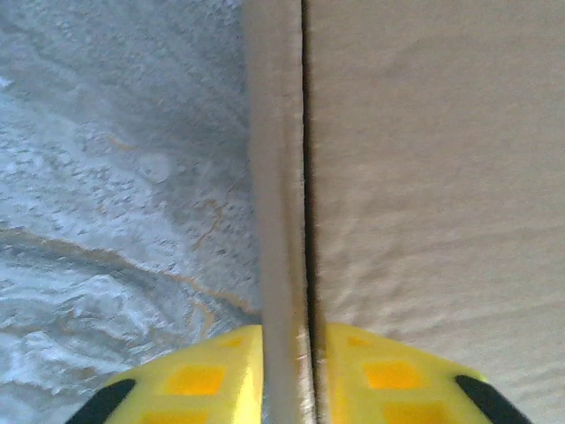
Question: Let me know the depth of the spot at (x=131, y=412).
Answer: 5.5 cm

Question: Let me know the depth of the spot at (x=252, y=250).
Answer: 13.8 cm

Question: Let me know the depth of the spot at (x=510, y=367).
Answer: 18.2 cm

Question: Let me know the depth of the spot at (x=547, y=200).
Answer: 16.4 cm

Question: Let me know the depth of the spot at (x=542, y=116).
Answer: 15.5 cm

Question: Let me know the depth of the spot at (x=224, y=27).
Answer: 11.9 cm

